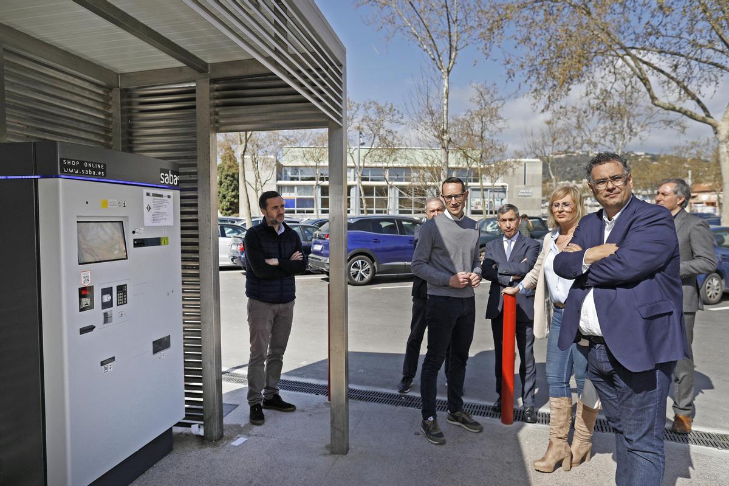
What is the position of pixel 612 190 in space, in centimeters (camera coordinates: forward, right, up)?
(256, 126, 27)

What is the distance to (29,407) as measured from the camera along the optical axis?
258 cm

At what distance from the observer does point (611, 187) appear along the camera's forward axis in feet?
8.37

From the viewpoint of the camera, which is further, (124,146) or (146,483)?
(124,146)

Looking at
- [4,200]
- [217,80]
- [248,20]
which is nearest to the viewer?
[248,20]

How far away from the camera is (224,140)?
25969mm

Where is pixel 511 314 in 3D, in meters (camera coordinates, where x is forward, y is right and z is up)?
(4.15, 1.21, -0.59)

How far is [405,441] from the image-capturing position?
152 inches

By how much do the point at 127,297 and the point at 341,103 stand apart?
6.20 feet

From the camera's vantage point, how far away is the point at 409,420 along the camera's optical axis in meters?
4.26

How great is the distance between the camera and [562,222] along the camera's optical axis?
3.73 m

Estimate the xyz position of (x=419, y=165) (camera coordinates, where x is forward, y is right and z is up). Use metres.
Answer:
(26.91, 2.94, 4.16)

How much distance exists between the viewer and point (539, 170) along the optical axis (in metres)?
53.3

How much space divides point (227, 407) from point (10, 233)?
2.54m

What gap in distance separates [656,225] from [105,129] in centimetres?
370

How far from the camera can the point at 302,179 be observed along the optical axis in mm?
42719

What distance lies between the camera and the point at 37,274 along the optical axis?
2.51 m

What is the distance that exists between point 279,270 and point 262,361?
2.59ft

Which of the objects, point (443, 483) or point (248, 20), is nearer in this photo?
point (248, 20)

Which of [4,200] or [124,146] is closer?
[4,200]

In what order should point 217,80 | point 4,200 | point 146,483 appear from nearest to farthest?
point 4,200, point 146,483, point 217,80

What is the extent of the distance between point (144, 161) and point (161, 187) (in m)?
0.22

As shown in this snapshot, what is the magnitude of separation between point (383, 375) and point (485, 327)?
3.07m
